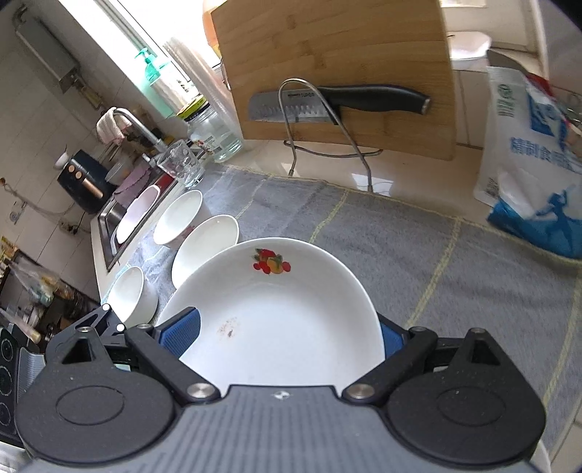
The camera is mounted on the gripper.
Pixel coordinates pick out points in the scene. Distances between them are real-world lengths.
<question>distance the point at [359, 92] and the point at [226, 19]
Answer in a sentence.</question>
<answer>The distance of the point at [359, 92] from the point at [226, 19] is about 27.4 cm.</answer>
<question>What's the distance from my viewpoint to the point at [265, 245]? Answer in a sentence.</question>
<answer>The estimated depth of the point at [265, 245] from the camera is 17.3 cm.</answer>
<question>If you stretched a string from the point at [265, 245] straight to the point at [84, 148], how long would it be? Answer in a sentence.</question>
<answer>Going straight from the point at [265, 245] to the point at [84, 148] covers 215.7 cm.</answer>
